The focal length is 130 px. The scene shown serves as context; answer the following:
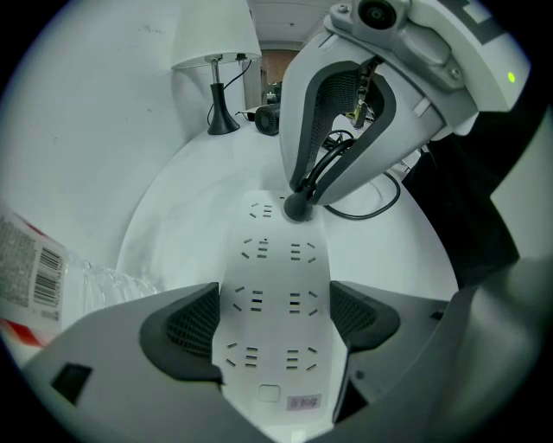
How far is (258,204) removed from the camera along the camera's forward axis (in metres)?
0.131

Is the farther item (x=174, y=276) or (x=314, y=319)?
(x=174, y=276)

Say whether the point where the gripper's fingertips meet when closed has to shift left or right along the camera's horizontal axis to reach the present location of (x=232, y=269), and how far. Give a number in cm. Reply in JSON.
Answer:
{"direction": "left", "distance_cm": 4.7}

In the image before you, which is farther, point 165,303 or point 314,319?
point 314,319

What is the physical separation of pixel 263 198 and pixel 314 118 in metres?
0.098

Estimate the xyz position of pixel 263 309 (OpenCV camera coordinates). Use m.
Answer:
(-0.011, 0.071, 0.093)

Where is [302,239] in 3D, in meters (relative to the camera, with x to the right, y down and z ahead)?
(0.026, 0.017, 0.125)

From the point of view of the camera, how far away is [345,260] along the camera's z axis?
5.48 inches

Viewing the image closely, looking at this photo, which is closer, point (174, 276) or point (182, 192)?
point (174, 276)

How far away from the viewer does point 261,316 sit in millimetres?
90

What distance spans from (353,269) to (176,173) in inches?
13.20

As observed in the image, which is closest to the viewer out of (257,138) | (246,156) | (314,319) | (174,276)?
(314,319)

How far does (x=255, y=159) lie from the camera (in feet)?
0.774

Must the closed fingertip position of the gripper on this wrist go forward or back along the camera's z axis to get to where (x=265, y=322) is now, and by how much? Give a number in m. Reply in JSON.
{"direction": "back", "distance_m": 0.022}

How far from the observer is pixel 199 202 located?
0.575ft

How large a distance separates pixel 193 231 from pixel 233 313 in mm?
109

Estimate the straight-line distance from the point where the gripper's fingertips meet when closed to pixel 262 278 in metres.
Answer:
0.022

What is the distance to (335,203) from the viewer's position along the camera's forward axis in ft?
0.604

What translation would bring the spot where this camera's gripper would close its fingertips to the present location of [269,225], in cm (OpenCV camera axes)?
(-1.5, -5.0, 0.8)

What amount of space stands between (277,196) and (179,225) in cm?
13.8

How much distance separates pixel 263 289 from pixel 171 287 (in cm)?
10.4

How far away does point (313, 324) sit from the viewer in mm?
87

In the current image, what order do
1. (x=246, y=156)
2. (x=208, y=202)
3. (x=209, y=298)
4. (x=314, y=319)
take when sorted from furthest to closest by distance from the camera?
(x=246, y=156), (x=208, y=202), (x=314, y=319), (x=209, y=298)

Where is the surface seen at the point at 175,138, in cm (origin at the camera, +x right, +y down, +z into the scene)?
(-25.2, -21.0, 24.5)

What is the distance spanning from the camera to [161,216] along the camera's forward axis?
159mm

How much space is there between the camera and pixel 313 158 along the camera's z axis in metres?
0.090

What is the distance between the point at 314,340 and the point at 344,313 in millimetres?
46
